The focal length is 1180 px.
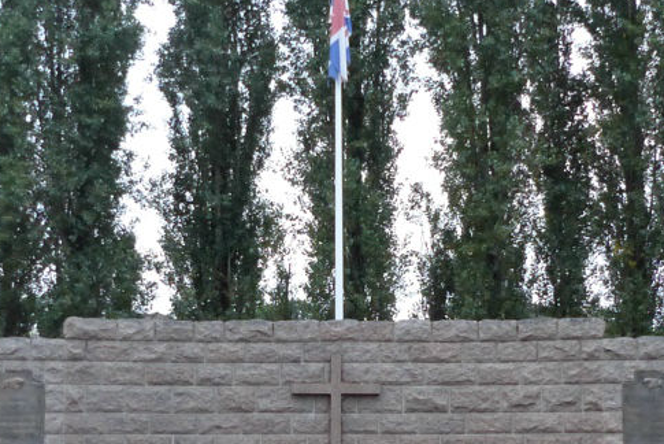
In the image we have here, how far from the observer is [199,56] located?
718 inches

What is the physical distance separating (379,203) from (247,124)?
108 inches

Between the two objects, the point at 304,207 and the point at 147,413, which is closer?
the point at 147,413

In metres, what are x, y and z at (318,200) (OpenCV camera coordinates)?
(-0.21, -0.31, 17.82)

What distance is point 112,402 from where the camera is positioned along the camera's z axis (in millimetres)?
12462

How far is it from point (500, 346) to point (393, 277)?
17.4 feet

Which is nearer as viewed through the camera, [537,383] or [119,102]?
[537,383]

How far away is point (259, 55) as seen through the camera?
18.9 m

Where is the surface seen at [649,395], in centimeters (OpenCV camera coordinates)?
(333, 182, 1236)

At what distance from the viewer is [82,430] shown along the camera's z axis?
40.6 ft

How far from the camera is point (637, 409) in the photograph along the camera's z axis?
12.4m

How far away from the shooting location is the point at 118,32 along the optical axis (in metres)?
17.8

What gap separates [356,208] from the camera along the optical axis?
57.5 feet

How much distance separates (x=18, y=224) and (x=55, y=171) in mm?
950

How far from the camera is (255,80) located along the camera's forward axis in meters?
18.7

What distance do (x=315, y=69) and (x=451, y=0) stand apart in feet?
7.51

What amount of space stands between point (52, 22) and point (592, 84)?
8.29 metres

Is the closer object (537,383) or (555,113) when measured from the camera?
(537,383)

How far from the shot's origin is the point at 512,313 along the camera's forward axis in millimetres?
17501

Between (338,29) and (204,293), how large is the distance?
564cm

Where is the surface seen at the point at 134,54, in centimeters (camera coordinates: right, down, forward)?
(-301, -256, 1824)
